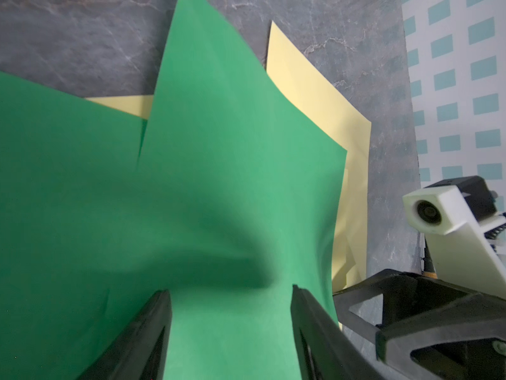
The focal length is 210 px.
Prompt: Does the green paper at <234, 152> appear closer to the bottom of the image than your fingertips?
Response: no

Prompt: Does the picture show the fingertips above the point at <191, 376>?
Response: yes

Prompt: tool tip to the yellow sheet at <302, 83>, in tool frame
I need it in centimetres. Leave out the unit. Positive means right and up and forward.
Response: 6.2, 7.9, 12.7

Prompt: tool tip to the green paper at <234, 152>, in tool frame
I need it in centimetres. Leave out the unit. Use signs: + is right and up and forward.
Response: 0.5, 4.9, 5.3

